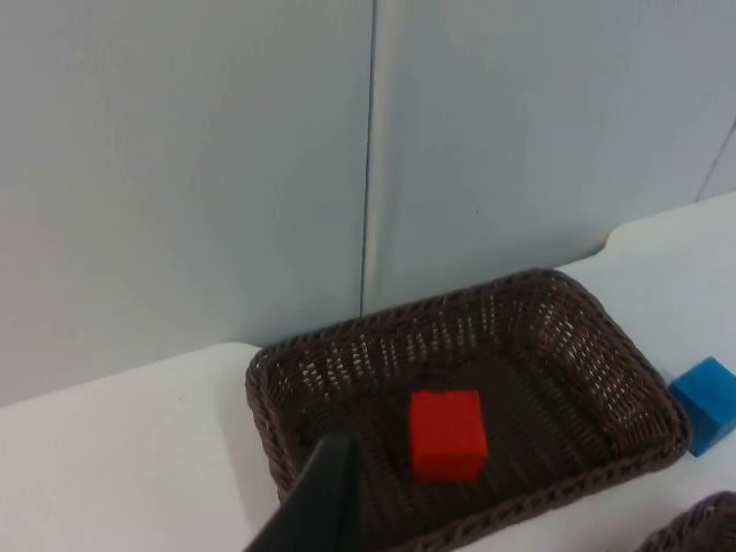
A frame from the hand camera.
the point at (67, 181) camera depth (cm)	45.0
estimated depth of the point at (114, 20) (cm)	39.3
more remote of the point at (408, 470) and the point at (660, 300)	point at (660, 300)
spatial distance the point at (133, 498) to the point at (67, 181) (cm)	23.7
